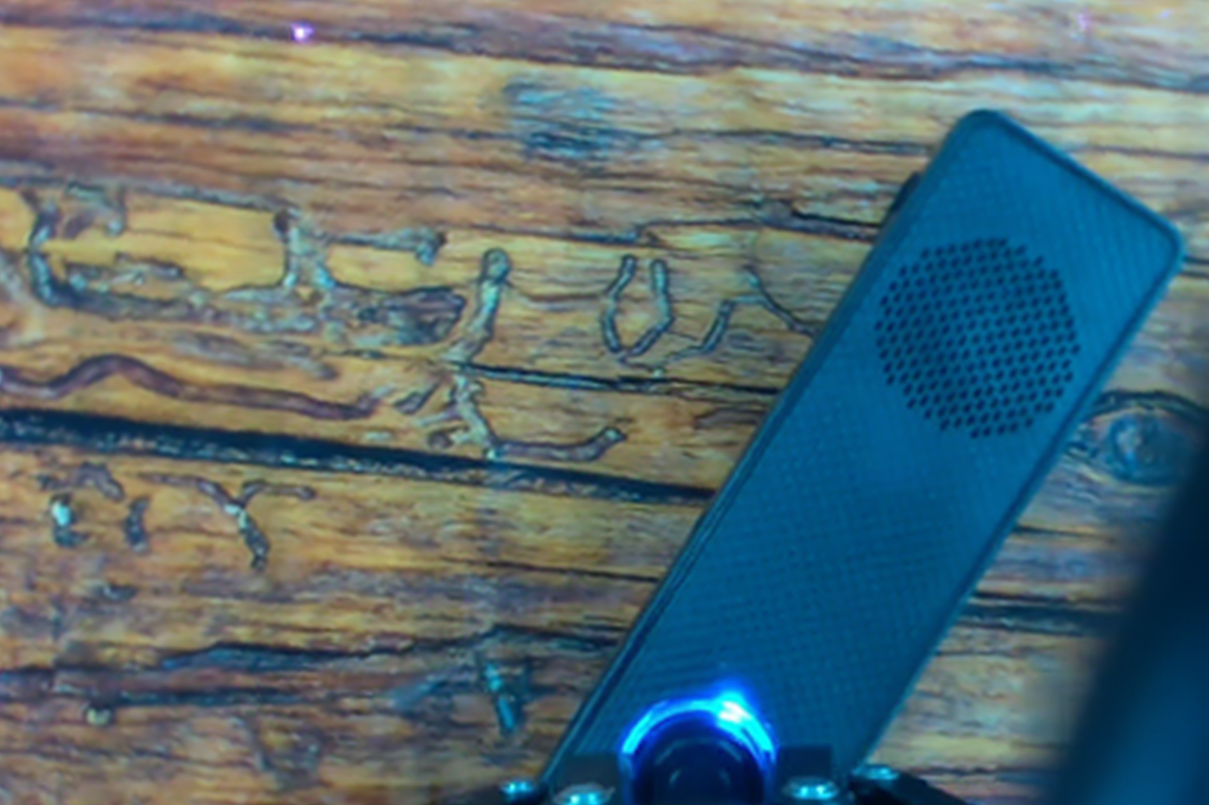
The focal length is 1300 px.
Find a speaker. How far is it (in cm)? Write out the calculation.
Location: (1020, 264)
Endpoints: (759, 434), (979, 572)
Size in pixels = sqrt((979 - 759)^2 + (572 - 434)^2) = 260 px
Physical size: about 5.7 cm
Distance from the camera = focal length * physical size / size in pixels = 1300 * 5.7 / 260 = 28.5 cm
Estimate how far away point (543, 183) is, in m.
0.330
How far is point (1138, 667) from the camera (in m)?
0.351
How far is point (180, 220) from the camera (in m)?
0.322
